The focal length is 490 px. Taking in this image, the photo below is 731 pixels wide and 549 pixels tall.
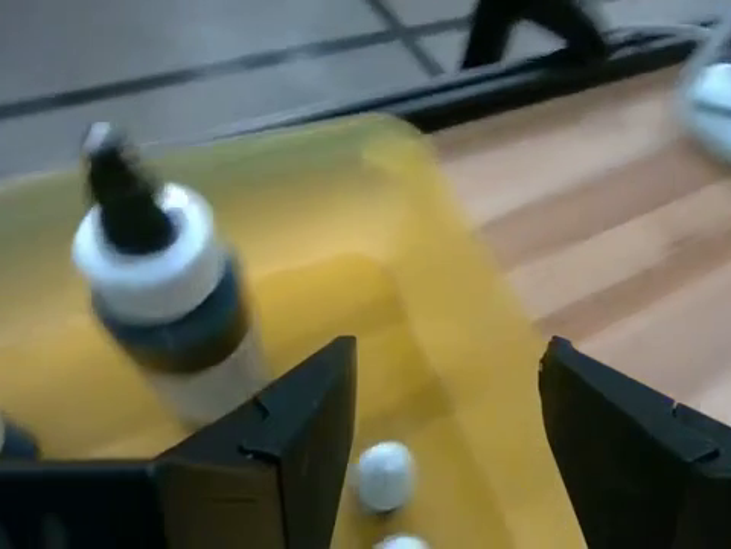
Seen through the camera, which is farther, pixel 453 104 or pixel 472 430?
pixel 453 104

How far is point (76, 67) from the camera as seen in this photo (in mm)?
1635

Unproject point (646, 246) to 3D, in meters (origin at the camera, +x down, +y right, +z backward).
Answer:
(-0.015, 0.147, -0.244)

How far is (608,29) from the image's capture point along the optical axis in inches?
11.60

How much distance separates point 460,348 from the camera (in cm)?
20.7

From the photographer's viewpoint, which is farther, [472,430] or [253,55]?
[253,55]

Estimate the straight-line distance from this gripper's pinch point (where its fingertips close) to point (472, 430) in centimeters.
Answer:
9.2

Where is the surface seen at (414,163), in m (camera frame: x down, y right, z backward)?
(-0.041, 0.019, -0.185)

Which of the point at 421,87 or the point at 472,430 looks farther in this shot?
the point at 421,87

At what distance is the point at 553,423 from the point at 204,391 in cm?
9.8

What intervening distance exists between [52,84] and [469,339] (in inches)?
70.87

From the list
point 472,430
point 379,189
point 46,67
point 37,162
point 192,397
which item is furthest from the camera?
point 46,67

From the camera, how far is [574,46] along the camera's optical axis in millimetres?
297

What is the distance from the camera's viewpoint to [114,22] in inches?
70.24

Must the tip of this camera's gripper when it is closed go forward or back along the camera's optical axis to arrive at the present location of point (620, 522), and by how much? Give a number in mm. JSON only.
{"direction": "back", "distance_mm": 37}

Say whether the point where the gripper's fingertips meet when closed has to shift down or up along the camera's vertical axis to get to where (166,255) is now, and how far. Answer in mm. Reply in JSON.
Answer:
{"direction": "up", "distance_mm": 24}

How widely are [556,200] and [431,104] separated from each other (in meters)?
0.086

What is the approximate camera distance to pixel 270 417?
70mm

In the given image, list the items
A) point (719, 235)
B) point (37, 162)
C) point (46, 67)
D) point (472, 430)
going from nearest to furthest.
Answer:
point (472, 430) → point (719, 235) → point (37, 162) → point (46, 67)

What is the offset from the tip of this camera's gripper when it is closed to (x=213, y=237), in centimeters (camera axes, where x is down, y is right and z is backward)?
(-2.9, -5.4, -0.7)

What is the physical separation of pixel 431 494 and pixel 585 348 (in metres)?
0.094

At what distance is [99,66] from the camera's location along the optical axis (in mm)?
1647

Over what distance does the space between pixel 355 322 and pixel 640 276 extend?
0.143m

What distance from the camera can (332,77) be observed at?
170.4 centimetres

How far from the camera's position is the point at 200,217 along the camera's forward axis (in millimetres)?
114

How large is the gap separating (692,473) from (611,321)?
0.589ft

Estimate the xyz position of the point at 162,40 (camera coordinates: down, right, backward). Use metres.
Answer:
(-0.798, -0.688, -1.749)
